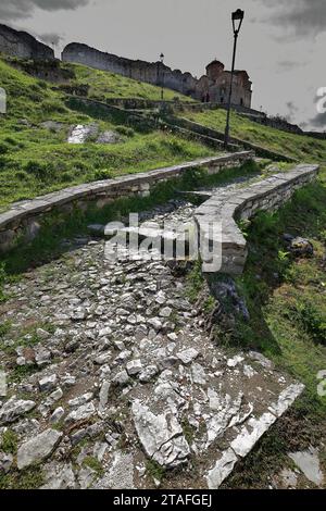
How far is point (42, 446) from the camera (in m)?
2.264
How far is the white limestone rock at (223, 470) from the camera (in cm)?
217.4
